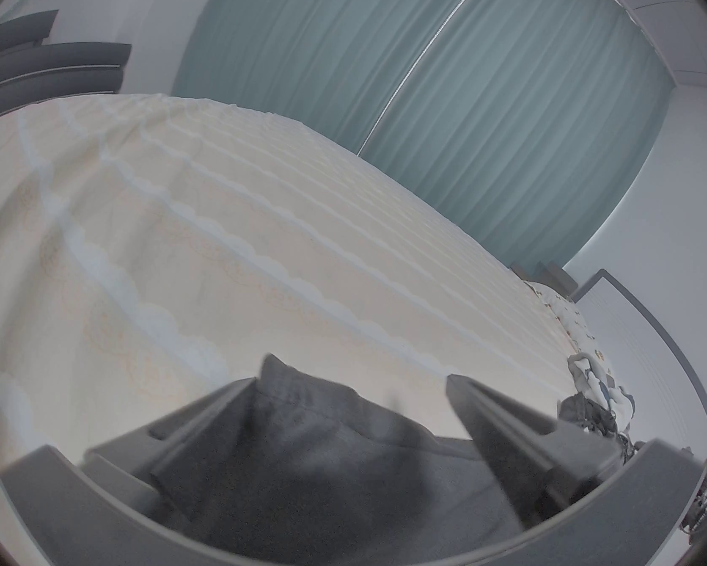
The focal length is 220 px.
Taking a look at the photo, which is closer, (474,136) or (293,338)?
(293,338)

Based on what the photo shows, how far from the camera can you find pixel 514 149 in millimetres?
1015

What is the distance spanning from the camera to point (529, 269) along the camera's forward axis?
1.456 meters

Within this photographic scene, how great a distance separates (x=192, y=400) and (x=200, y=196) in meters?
0.165

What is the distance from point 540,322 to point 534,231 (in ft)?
3.546

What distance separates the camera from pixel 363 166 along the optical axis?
0.745 meters

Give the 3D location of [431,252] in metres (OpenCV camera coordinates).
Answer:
(0.145, -0.057, 0.393)

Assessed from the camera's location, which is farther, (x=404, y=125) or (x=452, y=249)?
(x=404, y=125)

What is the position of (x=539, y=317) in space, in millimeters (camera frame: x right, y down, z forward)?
(658, 128, 634)

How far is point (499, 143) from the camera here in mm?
1019

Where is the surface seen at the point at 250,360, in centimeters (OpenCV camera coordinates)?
(-5.0, 3.8, 9.8)

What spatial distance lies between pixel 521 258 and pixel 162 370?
6.272ft

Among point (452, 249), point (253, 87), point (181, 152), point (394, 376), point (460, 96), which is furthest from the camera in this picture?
point (253, 87)

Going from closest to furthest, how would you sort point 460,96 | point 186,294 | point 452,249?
point 186,294, point 452,249, point 460,96

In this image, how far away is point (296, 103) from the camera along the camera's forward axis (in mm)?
1101

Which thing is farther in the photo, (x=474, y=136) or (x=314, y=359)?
(x=474, y=136)

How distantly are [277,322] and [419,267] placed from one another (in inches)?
9.09

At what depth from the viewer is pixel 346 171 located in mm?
518

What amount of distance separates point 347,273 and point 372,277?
3.1 cm

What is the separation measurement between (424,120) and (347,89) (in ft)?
1.605

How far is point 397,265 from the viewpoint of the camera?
268 millimetres

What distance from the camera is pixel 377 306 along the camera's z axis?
18.5 centimetres

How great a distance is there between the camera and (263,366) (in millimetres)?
100
